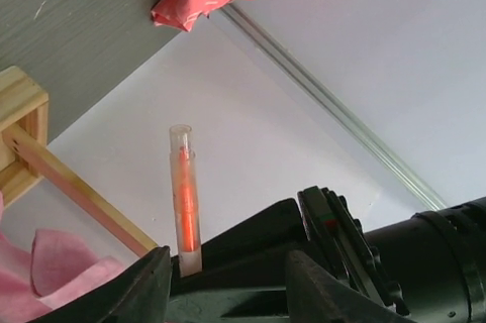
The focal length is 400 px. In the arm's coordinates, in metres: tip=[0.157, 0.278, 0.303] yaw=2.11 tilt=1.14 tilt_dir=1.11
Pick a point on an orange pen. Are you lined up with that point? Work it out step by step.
Orange pen: at (183, 170)
Where the gripper would land if lowered vertically: (227, 255)
Offset right in the image ≈ 0.014 m (as if seen from straight overhead; perspective puts the point's pixel left of the landing spot)
Offset up in the image ≈ 0.001 m
Image right, in the arm's axes = (cos(yaw), sin(yaw)) = (cos(2.11), sin(2.11)) = (-0.513, 0.858)
Image up, in the arm's axes = (-sin(yaw), cos(yaw)) = (-0.858, -0.513)
Move = offset right × image right + offset up × image up = 0.014 × (-0.513, 0.858) + 0.001 × (-0.858, -0.513) = (-0.008, 0.011) m
Goal = tip + move = (0.157, 0.278) + (-0.008, 0.011) = (0.149, 0.289) m
Distance to move = √((-0.008)² + 0.011²) = 0.014 m
Lined up (within 0.02 m)? 0.014 < 0.02, so yes
